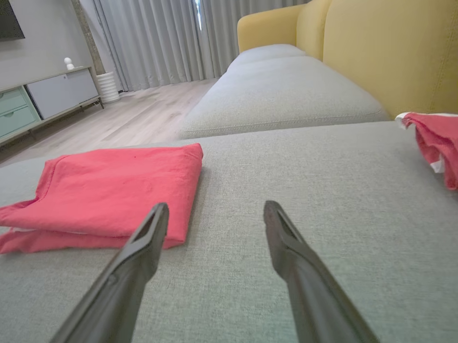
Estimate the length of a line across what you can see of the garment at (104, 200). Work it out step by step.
Actual span ~ 21.2 cm
Opposite edges: (3, 206), (195, 195)
Span in the image = sqrt((195 - 3)**2 + (206 - 195)**2) = 192 px
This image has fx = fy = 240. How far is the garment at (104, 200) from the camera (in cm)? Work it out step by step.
Depth = focal length * actual span / span in the image = 240 * 21.2 / 192 = 26.5 cm
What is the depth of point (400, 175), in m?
0.247
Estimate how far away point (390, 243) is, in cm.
18.2
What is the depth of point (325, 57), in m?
1.293
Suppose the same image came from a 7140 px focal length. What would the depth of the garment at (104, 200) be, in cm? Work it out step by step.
Depth = focal length * actual span / span in the image = 7140 * 21.2 / 192 = 788.4 cm
